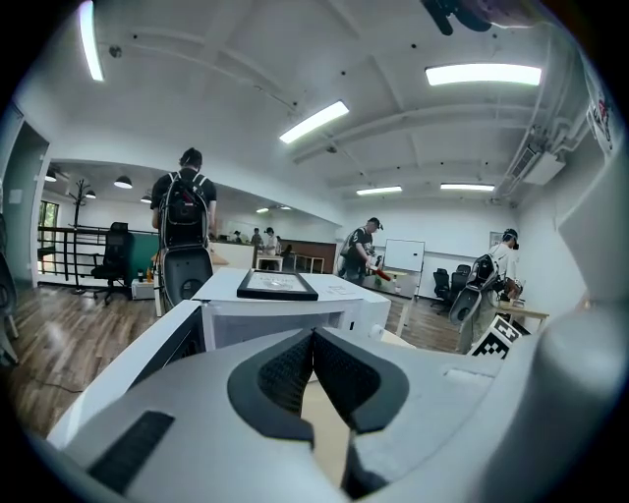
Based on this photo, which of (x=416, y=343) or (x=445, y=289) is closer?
(x=416, y=343)

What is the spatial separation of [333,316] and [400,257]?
4973mm

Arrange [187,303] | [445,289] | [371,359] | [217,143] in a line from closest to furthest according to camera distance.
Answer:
[371,359] < [187,303] < [217,143] < [445,289]

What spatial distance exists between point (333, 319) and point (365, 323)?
82 millimetres

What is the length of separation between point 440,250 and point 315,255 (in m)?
4.432

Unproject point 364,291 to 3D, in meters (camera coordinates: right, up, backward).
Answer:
(0.147, -0.112, -0.419)

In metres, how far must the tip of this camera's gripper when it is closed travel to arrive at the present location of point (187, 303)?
0.226

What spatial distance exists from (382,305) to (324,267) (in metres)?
5.709

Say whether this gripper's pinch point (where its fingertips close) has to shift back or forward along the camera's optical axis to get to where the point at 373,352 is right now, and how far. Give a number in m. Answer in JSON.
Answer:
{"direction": "back", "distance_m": 0.042}

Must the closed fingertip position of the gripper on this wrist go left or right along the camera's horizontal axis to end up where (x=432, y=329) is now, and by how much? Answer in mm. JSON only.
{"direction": "right", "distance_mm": 2140}

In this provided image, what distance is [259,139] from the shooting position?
2.865 metres

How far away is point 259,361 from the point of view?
0.200 feet

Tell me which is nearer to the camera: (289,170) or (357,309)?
(357,309)

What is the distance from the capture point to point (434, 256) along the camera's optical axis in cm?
384.0

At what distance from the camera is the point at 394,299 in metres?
1.439

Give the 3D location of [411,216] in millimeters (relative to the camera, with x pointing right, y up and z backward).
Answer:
(3228, 1232, -4359)

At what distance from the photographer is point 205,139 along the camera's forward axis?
209.0cm

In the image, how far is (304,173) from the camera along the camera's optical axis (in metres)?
4.102

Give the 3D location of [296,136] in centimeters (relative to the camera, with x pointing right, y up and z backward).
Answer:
(-29.0, 190.6, -202.7)

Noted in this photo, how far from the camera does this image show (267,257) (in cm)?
385.9

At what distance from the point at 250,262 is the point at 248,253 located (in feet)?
0.683

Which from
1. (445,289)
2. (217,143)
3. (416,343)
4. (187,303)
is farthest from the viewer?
(445,289)

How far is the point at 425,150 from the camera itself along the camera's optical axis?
246.1cm

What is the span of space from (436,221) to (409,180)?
1.626 meters

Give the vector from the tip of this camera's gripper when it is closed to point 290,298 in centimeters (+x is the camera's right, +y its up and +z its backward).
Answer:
(-5.4, -3.3, -16.9)

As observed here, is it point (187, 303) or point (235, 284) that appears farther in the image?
point (235, 284)

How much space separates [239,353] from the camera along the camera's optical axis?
0.216ft
